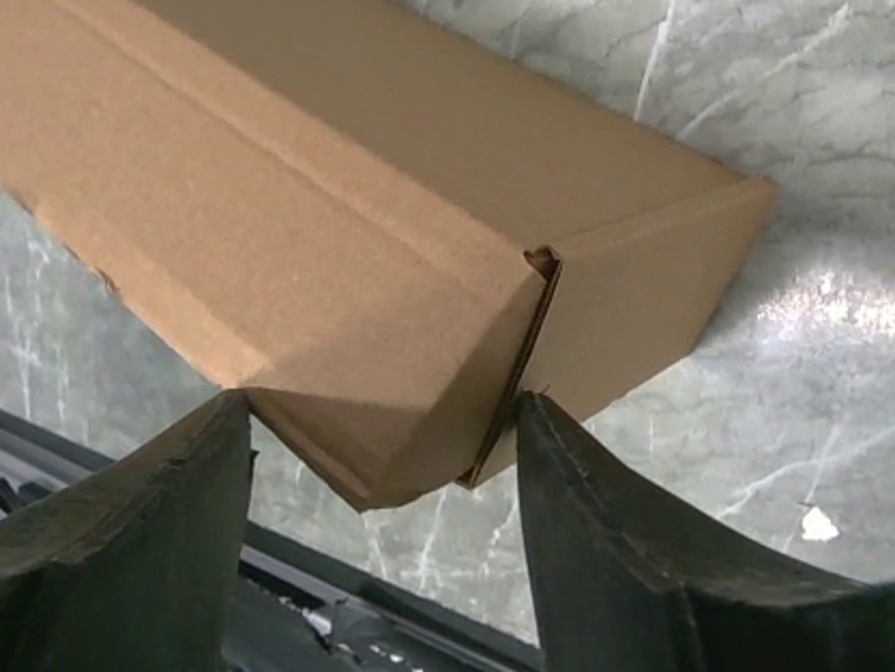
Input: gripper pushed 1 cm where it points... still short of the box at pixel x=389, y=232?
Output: Yes
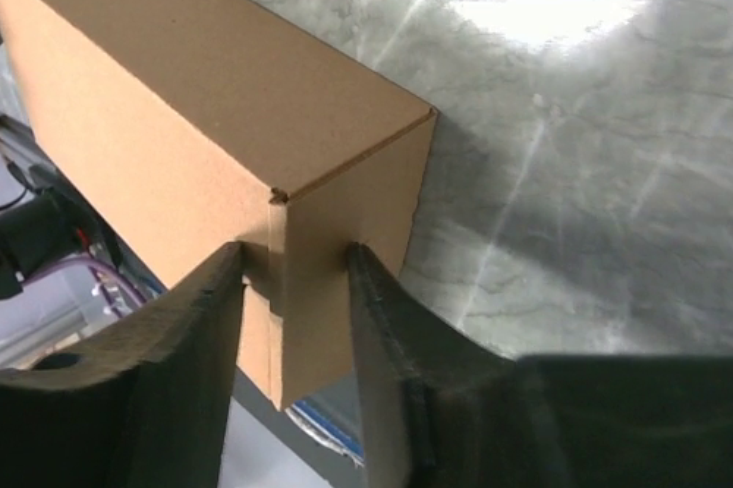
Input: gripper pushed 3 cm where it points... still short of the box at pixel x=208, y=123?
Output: No
